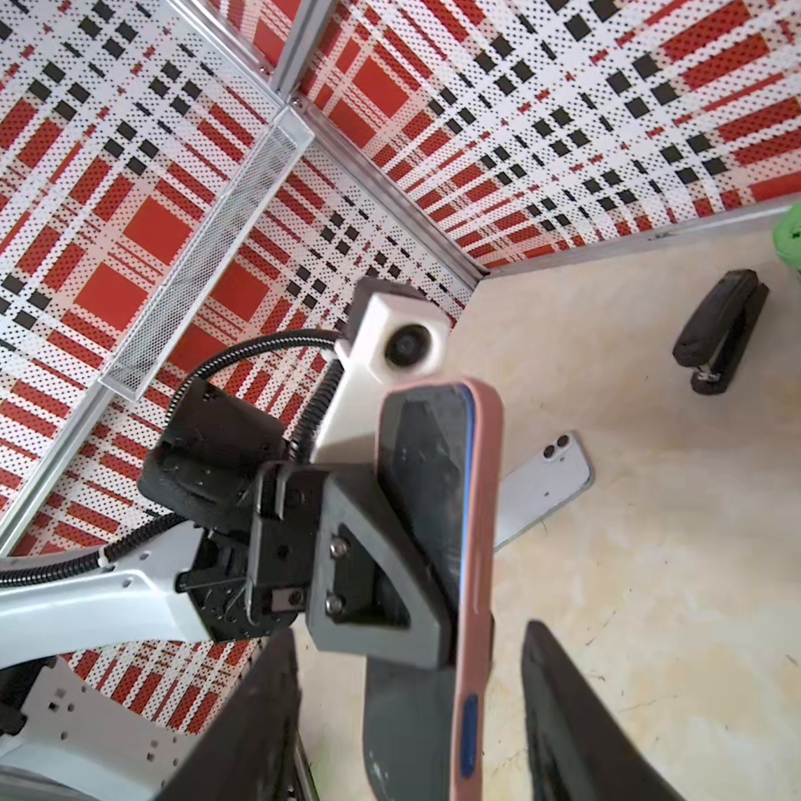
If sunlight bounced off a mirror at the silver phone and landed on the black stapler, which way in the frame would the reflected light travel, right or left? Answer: right
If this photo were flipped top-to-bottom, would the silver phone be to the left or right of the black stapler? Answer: left
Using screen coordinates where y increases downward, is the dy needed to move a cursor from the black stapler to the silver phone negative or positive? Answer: positive
